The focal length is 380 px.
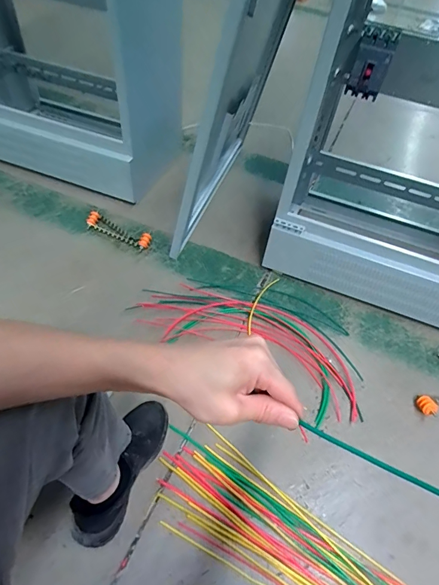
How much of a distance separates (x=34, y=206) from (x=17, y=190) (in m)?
0.090

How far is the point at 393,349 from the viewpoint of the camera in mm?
1034

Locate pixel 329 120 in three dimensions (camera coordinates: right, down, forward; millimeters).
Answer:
(299, -469, 1043)

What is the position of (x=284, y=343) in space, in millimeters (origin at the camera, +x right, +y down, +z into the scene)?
(172, 135, 1011)

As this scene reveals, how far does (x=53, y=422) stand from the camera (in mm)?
368

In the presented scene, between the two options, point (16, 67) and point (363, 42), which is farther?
point (16, 67)

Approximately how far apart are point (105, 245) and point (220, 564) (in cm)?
87.3

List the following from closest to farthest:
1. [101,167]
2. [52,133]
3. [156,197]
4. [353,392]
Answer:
[353,392]
[52,133]
[101,167]
[156,197]

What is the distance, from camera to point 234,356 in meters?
0.295

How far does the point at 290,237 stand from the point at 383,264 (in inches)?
10.20

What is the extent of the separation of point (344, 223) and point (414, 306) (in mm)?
445

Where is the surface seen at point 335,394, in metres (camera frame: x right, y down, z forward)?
(0.282, 0.249, 0.932)

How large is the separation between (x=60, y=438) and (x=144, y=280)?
0.778 metres

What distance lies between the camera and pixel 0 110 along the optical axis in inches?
41.97

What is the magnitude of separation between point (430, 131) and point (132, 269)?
151.1 centimetres

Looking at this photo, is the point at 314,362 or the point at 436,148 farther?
the point at 436,148

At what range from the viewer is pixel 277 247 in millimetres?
1095

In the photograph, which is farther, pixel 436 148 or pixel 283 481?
pixel 436 148

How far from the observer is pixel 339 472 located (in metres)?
0.821

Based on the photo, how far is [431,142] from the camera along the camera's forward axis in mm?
1772

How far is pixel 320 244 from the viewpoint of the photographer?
103.3 cm

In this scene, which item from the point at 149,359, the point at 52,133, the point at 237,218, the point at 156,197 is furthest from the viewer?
the point at 237,218

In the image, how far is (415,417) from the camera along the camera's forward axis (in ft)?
3.036
